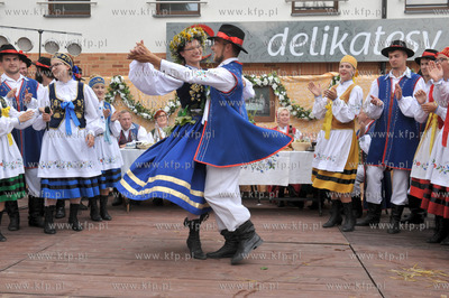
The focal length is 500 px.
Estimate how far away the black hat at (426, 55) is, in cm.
530.0
